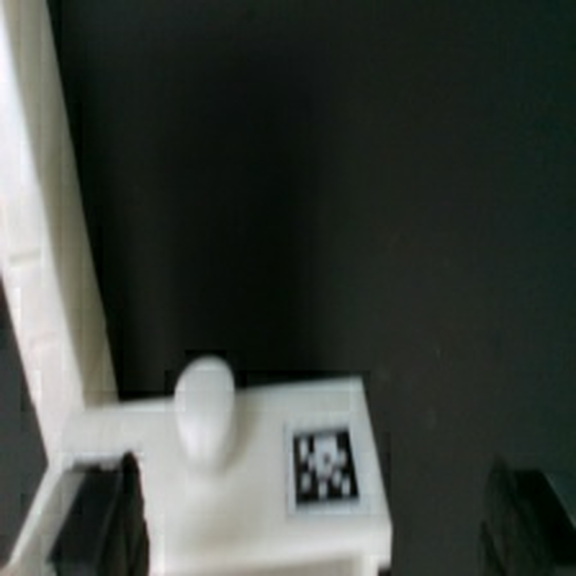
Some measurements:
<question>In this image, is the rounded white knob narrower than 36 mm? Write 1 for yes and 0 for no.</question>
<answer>1</answer>
